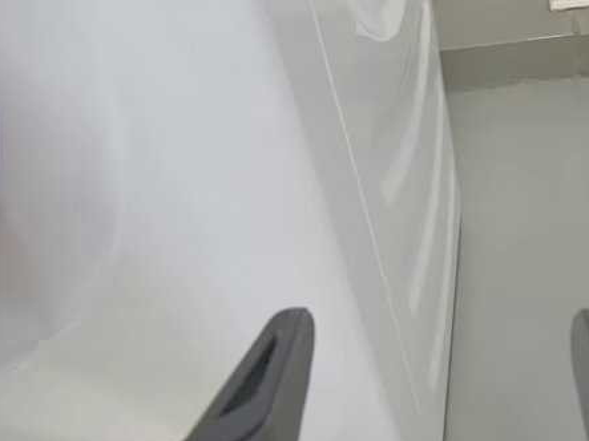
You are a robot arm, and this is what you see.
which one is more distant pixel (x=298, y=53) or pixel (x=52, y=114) pixel (x=52, y=114)
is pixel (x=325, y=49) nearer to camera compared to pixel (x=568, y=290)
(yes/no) yes
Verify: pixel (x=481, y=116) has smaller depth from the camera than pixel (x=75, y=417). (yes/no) no
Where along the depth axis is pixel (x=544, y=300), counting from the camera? 587mm
